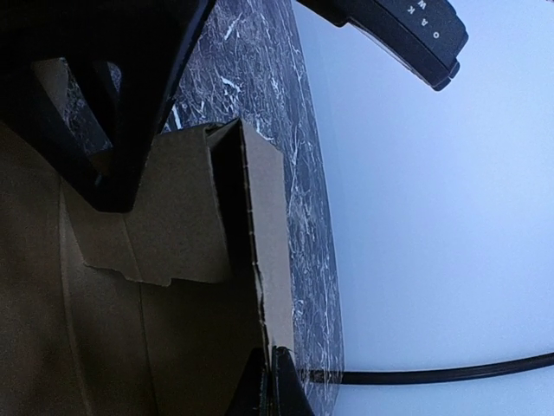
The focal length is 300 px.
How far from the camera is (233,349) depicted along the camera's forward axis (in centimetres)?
13.2

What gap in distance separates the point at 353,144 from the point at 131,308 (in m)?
0.603

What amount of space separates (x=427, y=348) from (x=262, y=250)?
0.830 m

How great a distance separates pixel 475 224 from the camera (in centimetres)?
58.1

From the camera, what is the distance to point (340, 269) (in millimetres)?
724

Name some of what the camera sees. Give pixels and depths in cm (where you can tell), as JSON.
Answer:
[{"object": "upright wall", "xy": [264, 217], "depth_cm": 9.6}, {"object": "black cable", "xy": [433, 374]}]

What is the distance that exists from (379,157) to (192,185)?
0.619 meters

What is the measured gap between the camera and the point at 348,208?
68.5cm

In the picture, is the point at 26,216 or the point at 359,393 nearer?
the point at 26,216

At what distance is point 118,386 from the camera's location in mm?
128

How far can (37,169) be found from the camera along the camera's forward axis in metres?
0.104

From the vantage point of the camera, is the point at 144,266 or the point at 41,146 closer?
the point at 41,146

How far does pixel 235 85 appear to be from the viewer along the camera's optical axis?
29.4 centimetres

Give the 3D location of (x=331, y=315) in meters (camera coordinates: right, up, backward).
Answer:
(0.134, -0.229, -0.605)

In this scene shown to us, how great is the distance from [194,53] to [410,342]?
82.6 centimetres

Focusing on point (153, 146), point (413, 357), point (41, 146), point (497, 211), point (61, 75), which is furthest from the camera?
point (413, 357)

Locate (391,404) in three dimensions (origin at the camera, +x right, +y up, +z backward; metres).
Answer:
(0.333, -0.529, -0.636)

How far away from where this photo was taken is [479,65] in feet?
1.640
